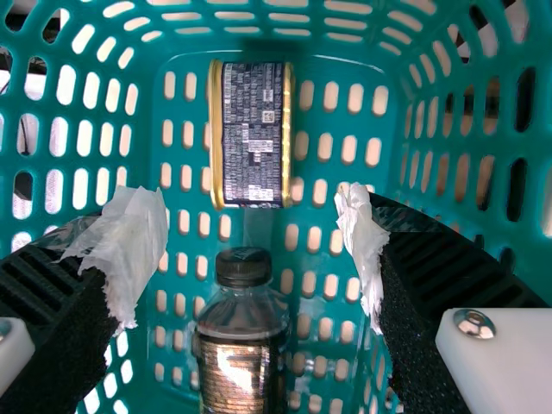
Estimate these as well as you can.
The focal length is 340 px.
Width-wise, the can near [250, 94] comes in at 5.0cm.
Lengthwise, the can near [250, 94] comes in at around 8.8cm.
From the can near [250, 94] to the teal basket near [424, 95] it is 10.4cm.
